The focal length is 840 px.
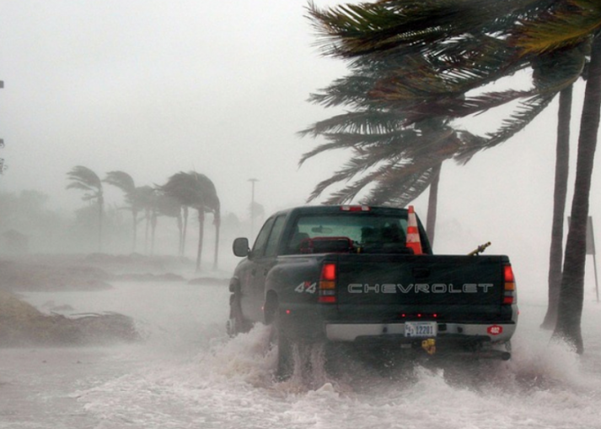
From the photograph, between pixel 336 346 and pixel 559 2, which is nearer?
pixel 336 346

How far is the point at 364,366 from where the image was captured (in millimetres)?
8236

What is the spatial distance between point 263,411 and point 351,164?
1464cm

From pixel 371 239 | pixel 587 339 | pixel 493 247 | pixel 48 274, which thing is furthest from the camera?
pixel 493 247

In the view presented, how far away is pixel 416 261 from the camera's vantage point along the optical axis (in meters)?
7.85

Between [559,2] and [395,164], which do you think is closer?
[559,2]

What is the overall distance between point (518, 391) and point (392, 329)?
142 centimetres

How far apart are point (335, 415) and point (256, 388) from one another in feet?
4.81

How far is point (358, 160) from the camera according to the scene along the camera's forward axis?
2135 centimetres

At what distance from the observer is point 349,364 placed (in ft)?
26.9

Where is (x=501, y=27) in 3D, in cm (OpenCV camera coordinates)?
(299, -279, 1269)

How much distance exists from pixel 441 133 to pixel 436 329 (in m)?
12.5

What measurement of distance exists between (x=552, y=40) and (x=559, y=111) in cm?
661

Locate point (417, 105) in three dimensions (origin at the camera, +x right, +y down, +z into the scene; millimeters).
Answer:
(1647, -1524, 11915)

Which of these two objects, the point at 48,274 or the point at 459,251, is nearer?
the point at 48,274

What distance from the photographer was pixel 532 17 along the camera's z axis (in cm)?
1195

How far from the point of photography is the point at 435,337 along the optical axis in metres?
7.90

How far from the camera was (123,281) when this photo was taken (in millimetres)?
38708

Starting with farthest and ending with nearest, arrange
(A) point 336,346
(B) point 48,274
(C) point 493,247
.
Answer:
1. (C) point 493,247
2. (B) point 48,274
3. (A) point 336,346

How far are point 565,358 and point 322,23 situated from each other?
4.97 m

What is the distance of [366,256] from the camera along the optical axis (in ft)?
25.5

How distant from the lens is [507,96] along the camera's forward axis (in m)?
12.6

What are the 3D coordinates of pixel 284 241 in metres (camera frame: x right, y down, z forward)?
(-0.18, 0.31, 9.64)
